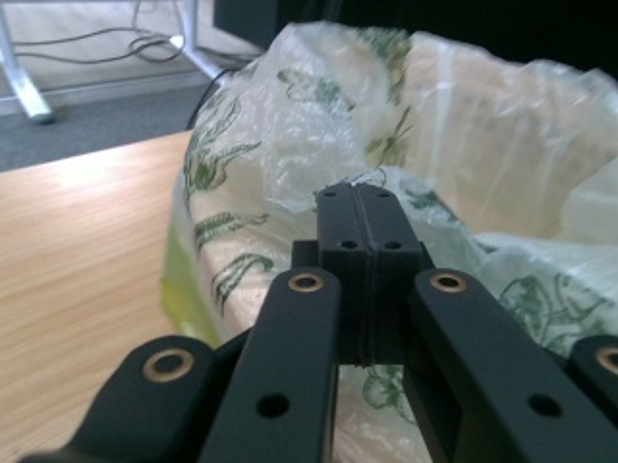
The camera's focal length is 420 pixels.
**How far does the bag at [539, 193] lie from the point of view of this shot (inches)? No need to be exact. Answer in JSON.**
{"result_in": 10}

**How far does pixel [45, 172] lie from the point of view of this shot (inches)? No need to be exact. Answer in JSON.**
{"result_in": 19}

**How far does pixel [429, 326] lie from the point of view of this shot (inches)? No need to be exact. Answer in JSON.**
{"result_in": 3}

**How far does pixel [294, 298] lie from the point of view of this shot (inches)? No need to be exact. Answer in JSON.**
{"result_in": 3}

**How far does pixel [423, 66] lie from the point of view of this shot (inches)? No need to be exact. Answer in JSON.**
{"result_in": 10}

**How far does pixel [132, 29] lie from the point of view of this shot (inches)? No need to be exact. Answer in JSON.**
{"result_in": 83}

